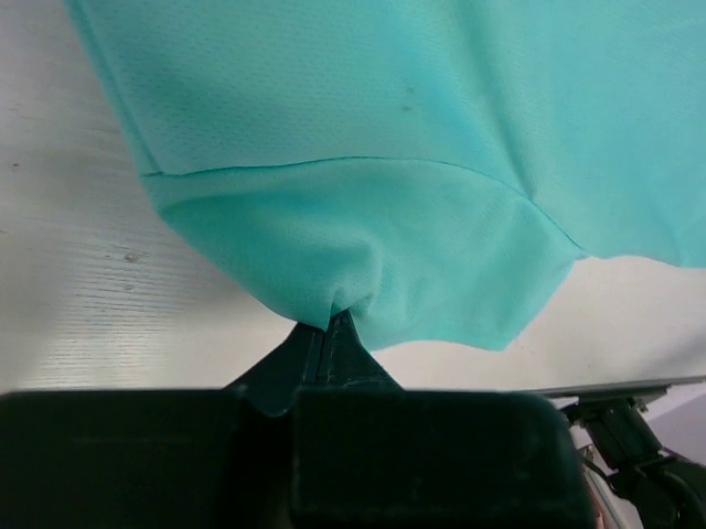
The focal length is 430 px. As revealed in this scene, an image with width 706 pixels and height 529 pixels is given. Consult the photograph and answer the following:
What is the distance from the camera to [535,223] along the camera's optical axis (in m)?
0.17

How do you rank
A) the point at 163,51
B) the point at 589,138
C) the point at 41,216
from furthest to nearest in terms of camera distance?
the point at 589,138 → the point at 41,216 → the point at 163,51

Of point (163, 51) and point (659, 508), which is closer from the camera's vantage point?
point (163, 51)

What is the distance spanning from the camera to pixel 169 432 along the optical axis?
32 mm

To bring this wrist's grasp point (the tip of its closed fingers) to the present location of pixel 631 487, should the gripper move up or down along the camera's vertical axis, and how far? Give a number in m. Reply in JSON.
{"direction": "down", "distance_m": 0.215}

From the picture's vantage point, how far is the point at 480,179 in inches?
5.99

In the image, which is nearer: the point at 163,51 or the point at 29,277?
the point at 163,51

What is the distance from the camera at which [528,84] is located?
4.87 inches

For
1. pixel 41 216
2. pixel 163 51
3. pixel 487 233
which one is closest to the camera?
pixel 163 51

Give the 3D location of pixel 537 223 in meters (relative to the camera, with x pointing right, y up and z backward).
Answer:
(0.078, 0.019, -0.175)

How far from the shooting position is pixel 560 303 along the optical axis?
0.26 m

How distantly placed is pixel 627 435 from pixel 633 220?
391 mm

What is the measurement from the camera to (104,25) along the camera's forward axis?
0.09m

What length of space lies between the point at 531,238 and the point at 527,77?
0.252 ft

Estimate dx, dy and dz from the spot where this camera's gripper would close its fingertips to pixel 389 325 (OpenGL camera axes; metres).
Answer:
(0.025, -0.008, -0.039)

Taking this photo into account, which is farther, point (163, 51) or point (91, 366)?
point (91, 366)

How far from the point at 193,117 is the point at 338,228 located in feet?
0.18

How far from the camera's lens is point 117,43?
9.0cm

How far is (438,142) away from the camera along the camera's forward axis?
13.5cm

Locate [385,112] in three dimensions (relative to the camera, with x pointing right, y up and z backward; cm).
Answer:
(1.1, 4.4, -12.1)

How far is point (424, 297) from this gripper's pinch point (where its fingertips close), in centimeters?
5.6

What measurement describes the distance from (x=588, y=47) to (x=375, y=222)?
8.1cm

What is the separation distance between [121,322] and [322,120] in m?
0.11

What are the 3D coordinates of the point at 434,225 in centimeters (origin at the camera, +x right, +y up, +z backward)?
(3.3, 1.6, -16.2)

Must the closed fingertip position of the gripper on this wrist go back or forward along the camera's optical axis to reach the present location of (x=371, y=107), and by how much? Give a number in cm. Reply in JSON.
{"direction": "back", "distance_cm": 3.2}

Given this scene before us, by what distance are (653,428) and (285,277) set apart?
0.84 metres

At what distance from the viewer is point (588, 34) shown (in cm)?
12.1
